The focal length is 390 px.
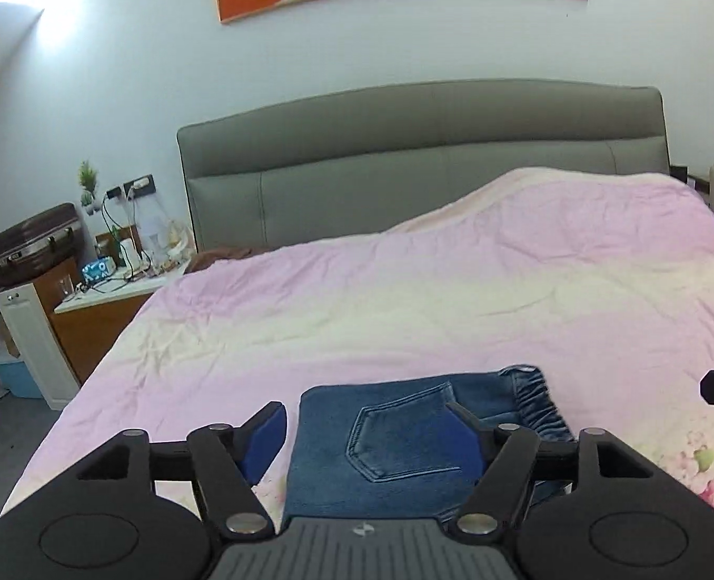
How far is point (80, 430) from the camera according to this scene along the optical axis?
445 mm

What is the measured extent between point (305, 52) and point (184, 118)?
20.00 inches

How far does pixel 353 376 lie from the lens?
1.699ft

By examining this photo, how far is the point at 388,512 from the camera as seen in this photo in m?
0.295

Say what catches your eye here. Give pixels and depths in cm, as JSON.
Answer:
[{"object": "cluttered nightstand", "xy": [114, 301], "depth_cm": 105.4}, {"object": "grey headboard", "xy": [425, 175], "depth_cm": 113.1}, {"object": "blue denim pants", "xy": [404, 449], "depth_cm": 36.7}, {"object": "pink bedspread", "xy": [414, 322], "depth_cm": 61.4}]

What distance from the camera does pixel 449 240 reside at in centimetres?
86.6

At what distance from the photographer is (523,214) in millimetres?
868

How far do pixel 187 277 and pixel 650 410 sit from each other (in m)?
0.909

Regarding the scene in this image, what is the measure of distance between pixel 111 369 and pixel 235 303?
0.912 feet

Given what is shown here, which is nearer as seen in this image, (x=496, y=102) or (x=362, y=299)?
(x=362, y=299)

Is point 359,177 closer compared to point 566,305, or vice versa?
point 566,305

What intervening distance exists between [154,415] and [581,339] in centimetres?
63.8

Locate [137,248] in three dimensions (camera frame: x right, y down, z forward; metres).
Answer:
(-0.793, -0.158, 1.239)

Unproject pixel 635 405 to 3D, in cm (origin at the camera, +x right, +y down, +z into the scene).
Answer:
(34.3, 13.7, 37.3)

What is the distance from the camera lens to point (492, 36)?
116.1cm

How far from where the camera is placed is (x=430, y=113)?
107.2 centimetres

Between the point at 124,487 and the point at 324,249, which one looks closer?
the point at 124,487

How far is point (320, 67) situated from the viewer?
121.7 cm
